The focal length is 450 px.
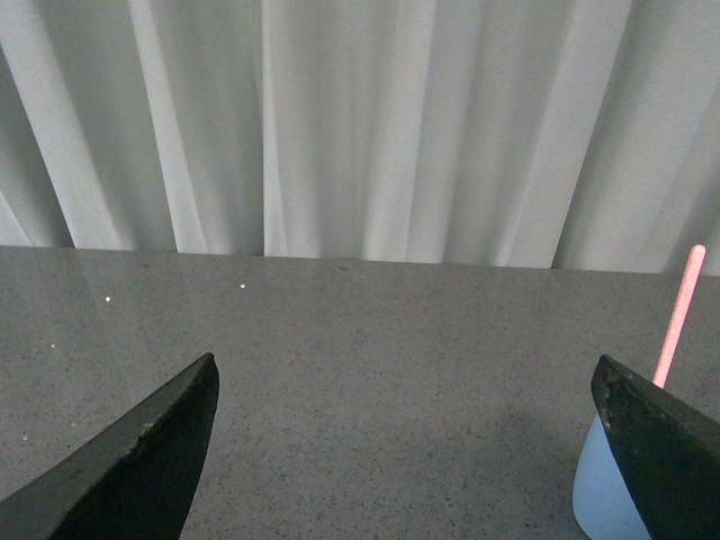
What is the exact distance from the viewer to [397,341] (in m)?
0.524

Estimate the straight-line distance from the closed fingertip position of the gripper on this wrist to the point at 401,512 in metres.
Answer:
0.298

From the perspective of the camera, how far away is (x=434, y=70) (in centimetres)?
51.9

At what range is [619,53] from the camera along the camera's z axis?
1.692ft

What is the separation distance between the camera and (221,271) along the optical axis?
2.114 feet

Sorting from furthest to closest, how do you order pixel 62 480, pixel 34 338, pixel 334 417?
pixel 34 338 → pixel 334 417 → pixel 62 480

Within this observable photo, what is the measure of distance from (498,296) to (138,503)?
0.583 metres

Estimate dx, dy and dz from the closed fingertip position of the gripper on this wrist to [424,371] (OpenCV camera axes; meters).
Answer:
(0.061, 0.081, 0.380)

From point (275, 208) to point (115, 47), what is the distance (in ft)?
0.888

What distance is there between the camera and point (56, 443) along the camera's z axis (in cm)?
39.2

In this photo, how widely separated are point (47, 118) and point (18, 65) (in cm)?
6.2

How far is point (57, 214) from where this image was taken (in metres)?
0.684

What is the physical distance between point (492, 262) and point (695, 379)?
29.0 cm

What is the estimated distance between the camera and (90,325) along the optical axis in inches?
20.94

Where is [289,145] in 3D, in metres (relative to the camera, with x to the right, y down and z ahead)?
(-0.089, -0.167, 0.573)

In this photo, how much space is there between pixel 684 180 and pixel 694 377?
0.263 m

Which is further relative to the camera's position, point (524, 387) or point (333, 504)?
point (524, 387)

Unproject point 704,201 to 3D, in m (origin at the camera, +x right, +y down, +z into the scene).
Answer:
(0.469, -0.102, 0.605)

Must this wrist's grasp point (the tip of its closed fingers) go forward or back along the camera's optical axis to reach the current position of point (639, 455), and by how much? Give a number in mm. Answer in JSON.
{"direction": "back", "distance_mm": 17}

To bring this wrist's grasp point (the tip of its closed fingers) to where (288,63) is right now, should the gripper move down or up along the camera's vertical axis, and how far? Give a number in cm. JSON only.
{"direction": "up", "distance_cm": 26.8}

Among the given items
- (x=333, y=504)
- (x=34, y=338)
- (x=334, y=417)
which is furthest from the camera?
(x=34, y=338)

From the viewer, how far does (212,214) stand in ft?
2.096

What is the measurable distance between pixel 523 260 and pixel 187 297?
1.569ft

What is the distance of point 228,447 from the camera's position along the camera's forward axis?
1.297 feet

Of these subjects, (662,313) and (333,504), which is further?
(662,313)

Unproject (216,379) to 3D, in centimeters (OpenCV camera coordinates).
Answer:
(-3.2, 2.3, 10.0)

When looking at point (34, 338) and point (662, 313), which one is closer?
point (34, 338)
